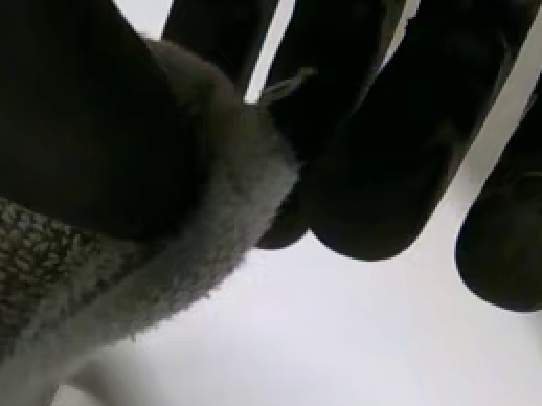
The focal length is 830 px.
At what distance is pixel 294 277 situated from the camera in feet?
1.39

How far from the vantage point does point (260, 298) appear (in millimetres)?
396

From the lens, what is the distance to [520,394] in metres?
0.52

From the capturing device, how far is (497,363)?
1.705 feet

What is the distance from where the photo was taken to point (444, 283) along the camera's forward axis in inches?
21.11

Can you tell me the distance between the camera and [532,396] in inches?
20.74

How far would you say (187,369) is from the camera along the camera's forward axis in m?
0.34
